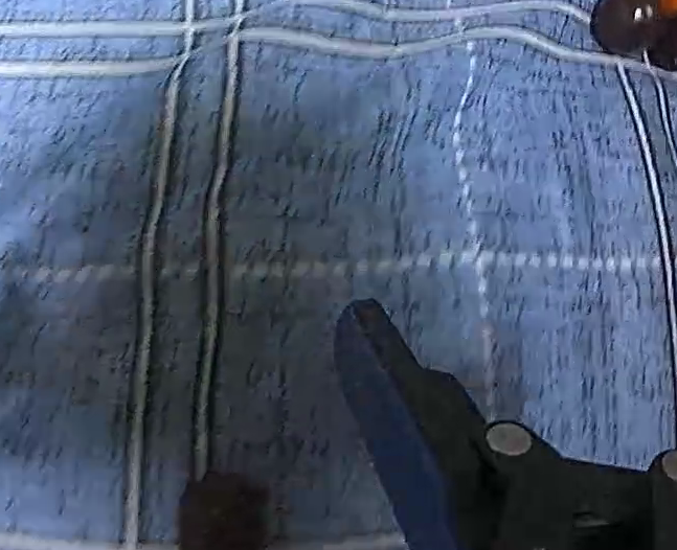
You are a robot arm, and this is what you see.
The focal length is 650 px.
What's the distance from my viewpoint to point (48, 145)?
[1] 6.2 in
[2] 29.7 in
[3] 2.8 in
[4] 13.6 in
[1] 6.2 in
The blue checked tablecloth located at (157, 64) — depth?
[1] 14.5 in
[2] 6.6 in
[3] 31.8 in
[2] 6.6 in
Check whether point (254, 17) lies at a greater depth than point (574, 471).
[1] Yes
[2] No
[1] Yes
What's the z-distance of point (652, 22) from the camera?
[1] 4.8 in
[2] 7.3 in
[2] 7.3 in
Point (227, 141) — depth?
[1] 3.2 in
[2] 6.4 in
[2] 6.4 in
What's the length of the vector from the blue checked tablecloth located at (157, 64) to point (48, 145)?
[1] 3.2 in
[2] 1.5 in
[2] 1.5 in
What is the distance between the camera and point (299, 222)?
[1] 1.9 in
[2] 4.2 in
[3] 6.4 in
[4] 2.8 in
[3] 6.4 in
